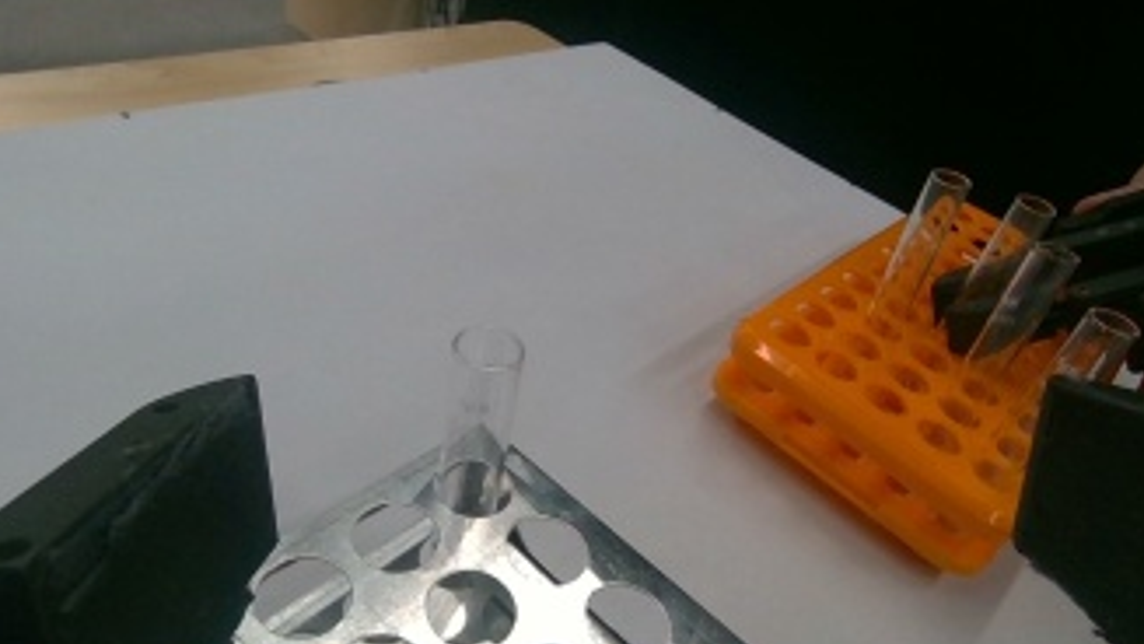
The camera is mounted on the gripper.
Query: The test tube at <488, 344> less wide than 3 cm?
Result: Yes
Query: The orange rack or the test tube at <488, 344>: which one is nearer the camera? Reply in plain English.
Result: the test tube
